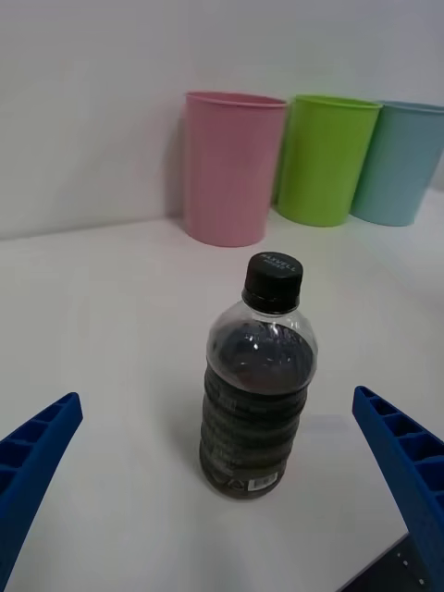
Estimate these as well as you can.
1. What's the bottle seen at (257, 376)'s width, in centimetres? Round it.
about 6 cm
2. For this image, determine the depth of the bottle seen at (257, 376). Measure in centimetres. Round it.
about 20 cm
